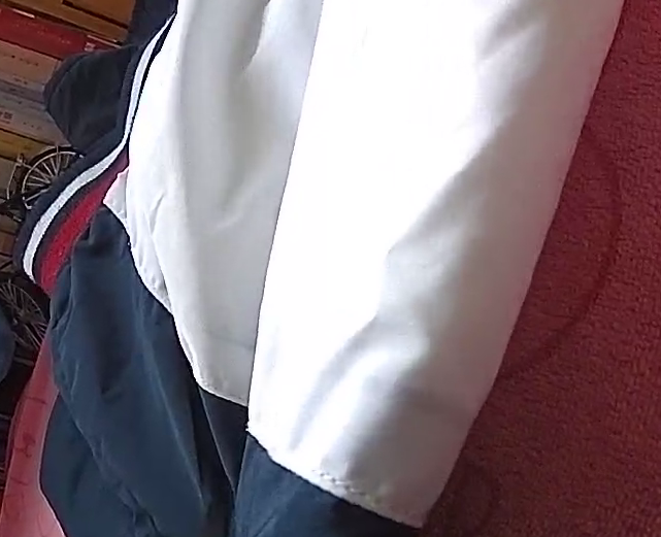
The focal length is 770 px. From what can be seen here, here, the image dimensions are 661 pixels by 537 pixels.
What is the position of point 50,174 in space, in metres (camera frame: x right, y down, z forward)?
(-0.210, -0.074, 0.555)

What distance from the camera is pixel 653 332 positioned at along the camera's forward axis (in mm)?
102

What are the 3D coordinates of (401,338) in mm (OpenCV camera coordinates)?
(8, 8, 85)

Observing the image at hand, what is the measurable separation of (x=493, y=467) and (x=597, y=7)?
72 mm

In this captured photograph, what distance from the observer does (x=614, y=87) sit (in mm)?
124

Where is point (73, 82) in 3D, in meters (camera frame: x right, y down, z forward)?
(-0.119, -0.090, 0.343)

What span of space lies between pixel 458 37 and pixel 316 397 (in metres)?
0.046

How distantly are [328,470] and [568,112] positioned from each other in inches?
1.98

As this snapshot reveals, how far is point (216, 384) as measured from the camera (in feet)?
0.510

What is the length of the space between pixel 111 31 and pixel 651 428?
0.562m

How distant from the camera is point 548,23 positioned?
87 mm

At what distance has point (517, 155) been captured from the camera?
0.284 ft

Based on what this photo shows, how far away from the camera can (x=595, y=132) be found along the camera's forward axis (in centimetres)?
12.5

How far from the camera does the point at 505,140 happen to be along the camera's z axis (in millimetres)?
86

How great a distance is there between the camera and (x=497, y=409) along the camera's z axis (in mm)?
123

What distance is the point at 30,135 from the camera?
0.579 m
